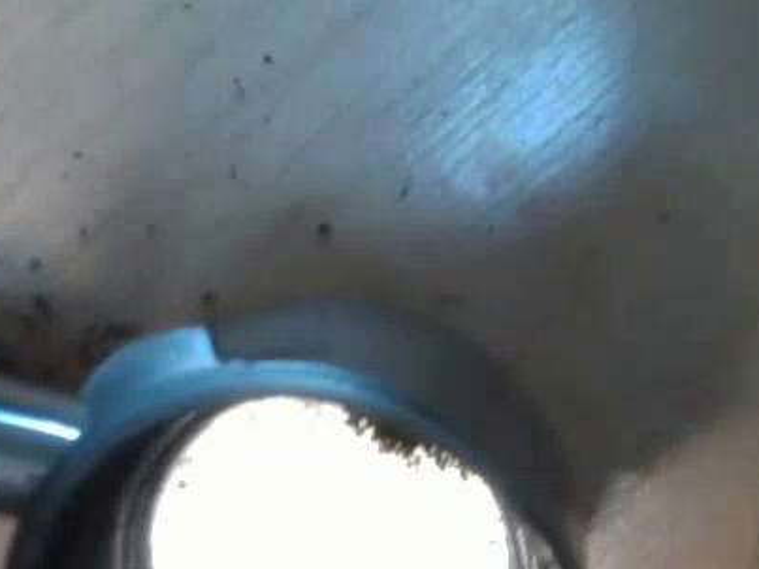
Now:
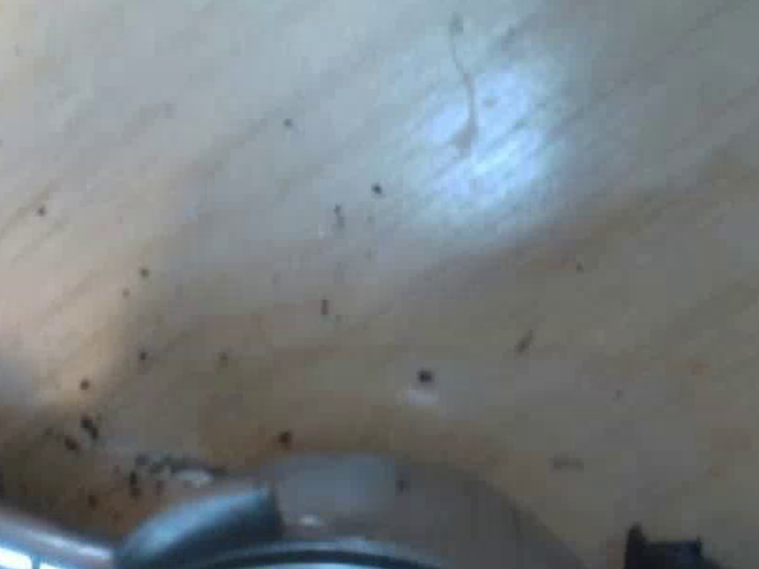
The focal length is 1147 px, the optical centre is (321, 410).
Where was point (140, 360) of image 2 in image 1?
[81, 237]
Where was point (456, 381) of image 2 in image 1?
[350, 231]
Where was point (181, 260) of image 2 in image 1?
[108, 141]
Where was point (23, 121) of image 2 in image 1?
out of view
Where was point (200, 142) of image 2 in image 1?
[115, 31]
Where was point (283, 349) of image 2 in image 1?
[201, 215]
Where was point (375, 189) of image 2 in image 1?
[266, 59]
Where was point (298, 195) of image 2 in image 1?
[202, 71]
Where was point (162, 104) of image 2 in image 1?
[81, 0]
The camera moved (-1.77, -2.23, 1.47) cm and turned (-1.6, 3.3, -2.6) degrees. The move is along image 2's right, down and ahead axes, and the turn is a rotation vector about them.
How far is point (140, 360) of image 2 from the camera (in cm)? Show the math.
In image 1: (81, 237)
Lens distortion: small
Without the rotation = (81, 237) rotated by (1.6, -3.3, 2.6) degrees = (19, 189)
Shift in y = 189 - 360 = -171 px
Pixels from centre = 189 - 410 = -221 px
Depth = (focal length × move down - pixels from centre × move ahead) / shift = (1147 × (-2.23) - (-221) × 1.47) / (-171) = (-2557.81 - (-324.87)) / (-171) = -2232.94 / (-171) = 13.1 cm
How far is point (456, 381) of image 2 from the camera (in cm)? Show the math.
In image 1: (350, 231)
Lens distortion: small
Without the rotation = (350, 231) rotated by (1.6, -3.3, 2.6) degrees = (293, 198)
Shift in y = 198 - 381 = -183 px
Pixels from centre = 198 - 410 = -212 px
Depth = (focal length × move down - pixels from centre × move ahead) / shift = (1147 × (-2.23) - (-212) × 1.47) / (-183) = (-2557.81 - (-311.64)) / (-183) = -2246.17 / (-183) = 12.3 cm
